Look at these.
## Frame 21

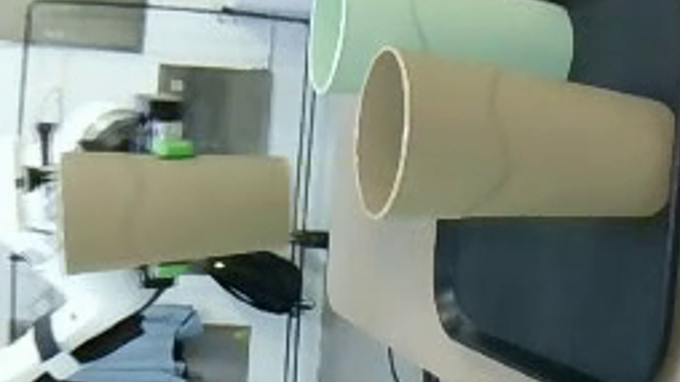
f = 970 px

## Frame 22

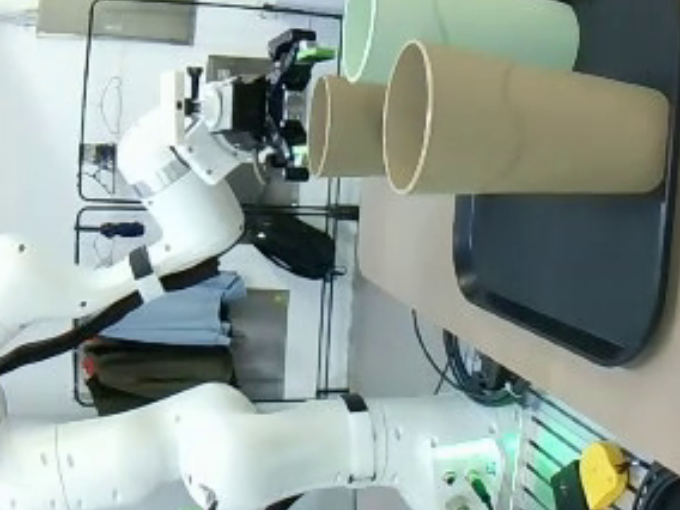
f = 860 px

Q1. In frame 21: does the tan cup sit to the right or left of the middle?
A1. right

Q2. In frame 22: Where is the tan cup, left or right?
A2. right

